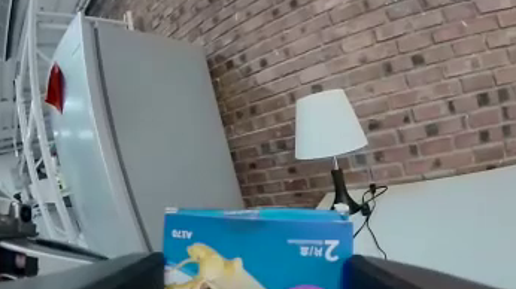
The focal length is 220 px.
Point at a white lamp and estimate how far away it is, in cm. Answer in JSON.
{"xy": [327, 122], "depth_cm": 58.0}
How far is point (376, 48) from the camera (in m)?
0.690
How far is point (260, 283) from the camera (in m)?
0.079
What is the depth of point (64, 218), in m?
0.790
